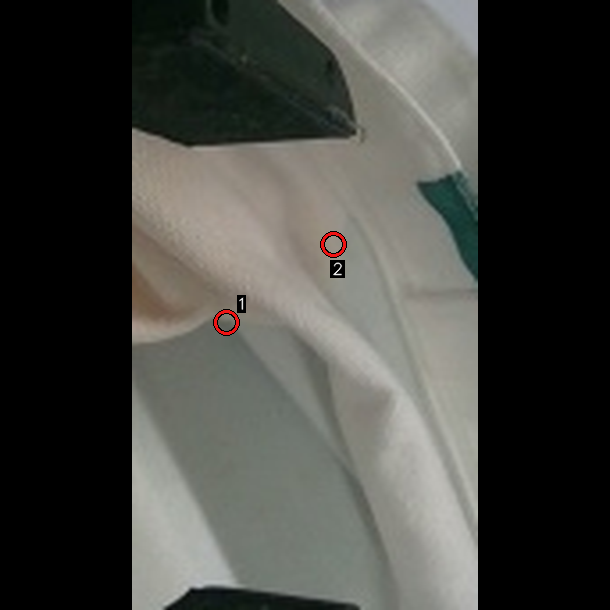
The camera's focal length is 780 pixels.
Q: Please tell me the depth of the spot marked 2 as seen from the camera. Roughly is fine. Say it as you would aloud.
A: Seventeen centimetres.
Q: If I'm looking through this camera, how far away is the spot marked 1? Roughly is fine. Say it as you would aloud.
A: Twenty-one centimetres.
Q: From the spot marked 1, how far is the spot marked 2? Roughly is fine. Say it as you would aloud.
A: Five centimetres.
